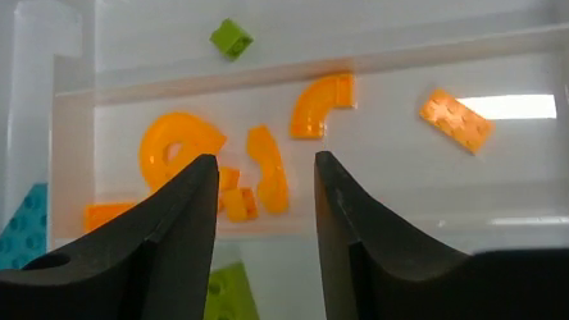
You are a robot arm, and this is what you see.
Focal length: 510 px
Question: The small square teal-blue plastic brick at pixel (22, 241) - right of the hand or not? True or false?
Answer: False.

Question: Is the lime green brick at pixel (231, 37) positioned less than 7 cm from the arm's fingertips? True or false?
Answer: False.

Question: How much further along its pointing direction must the tool tip go to reach the level of the small square teal-blue plastic brick at pixel (22, 241)? Tell me briefly.
Answer: Approx. 4.3 cm.

